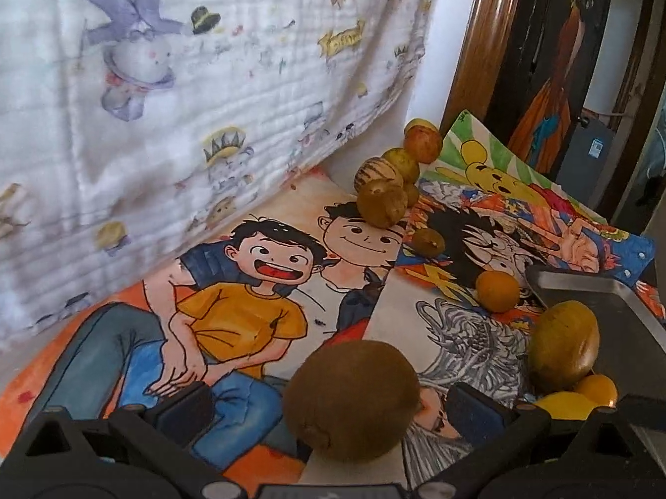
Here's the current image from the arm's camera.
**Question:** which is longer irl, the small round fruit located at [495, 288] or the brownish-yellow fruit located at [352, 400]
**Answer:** the brownish-yellow fruit

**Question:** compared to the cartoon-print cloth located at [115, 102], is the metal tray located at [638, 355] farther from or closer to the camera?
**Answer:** farther

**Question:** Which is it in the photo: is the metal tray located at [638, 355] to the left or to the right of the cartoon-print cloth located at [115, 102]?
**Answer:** right

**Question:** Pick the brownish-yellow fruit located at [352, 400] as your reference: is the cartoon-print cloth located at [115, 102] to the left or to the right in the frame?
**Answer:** left

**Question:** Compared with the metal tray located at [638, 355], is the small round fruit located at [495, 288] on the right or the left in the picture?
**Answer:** left

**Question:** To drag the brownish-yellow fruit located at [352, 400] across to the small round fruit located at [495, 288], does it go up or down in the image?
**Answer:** up

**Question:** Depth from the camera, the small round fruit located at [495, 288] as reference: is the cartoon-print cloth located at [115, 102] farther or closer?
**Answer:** closer

